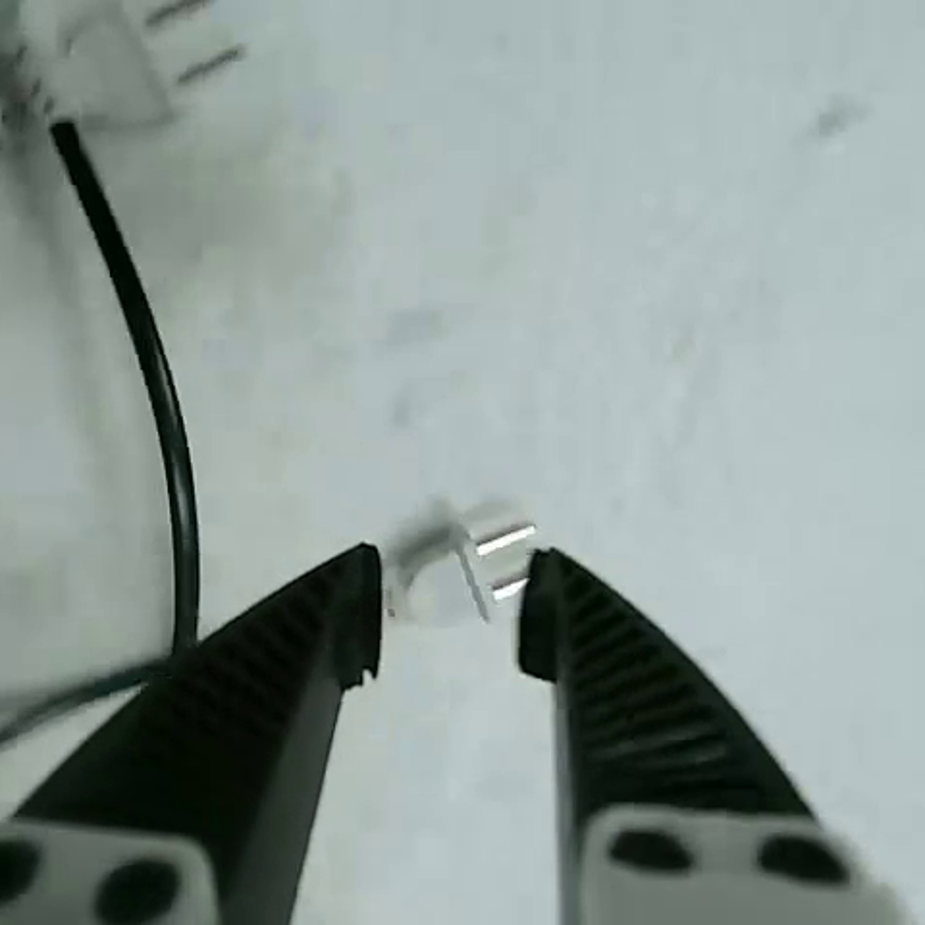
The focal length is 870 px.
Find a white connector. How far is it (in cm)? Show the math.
Location: (99, 62)
Endpoints: (16, 63), (228, 63)
Span in pixels = 228 - 16 = 212 px
Real span ≈ 4.2 cm
Distance from the camera = focal length · real span / span in pixels = 870 · 4.2 / 212 = 17.2 cm
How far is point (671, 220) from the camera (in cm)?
21.0
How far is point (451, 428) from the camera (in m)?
0.208
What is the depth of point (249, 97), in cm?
18.9
